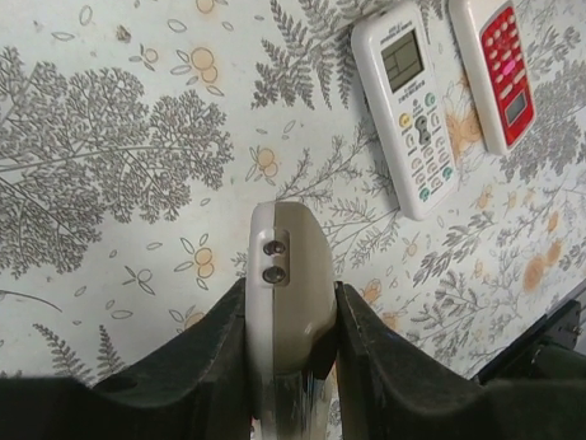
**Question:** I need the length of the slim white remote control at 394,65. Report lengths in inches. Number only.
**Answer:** 5.0

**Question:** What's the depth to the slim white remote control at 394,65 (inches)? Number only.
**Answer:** 11.0

